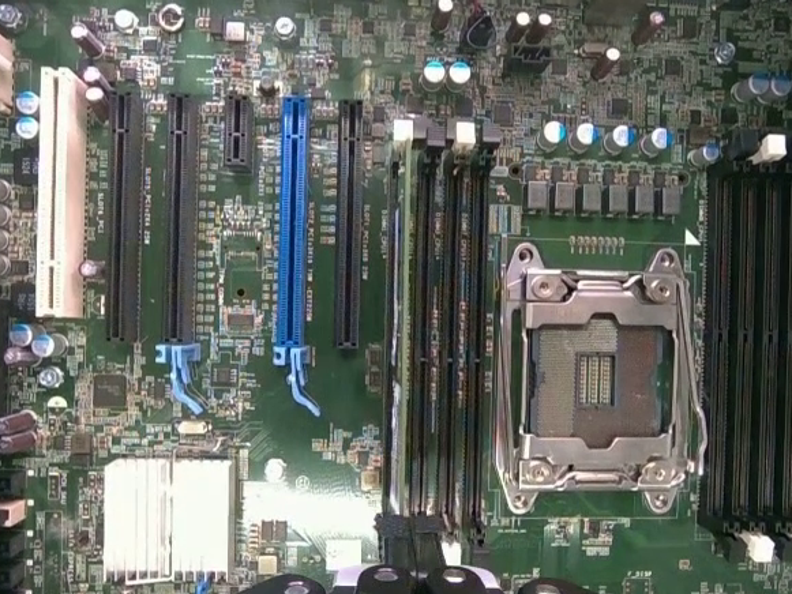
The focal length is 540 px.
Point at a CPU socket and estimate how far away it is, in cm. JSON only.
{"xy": [596, 384], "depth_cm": 20.7}
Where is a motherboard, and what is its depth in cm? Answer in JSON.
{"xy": [342, 266], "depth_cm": 20.1}
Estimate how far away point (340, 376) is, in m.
0.204
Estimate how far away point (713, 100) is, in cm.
21.2
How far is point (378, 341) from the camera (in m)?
0.205
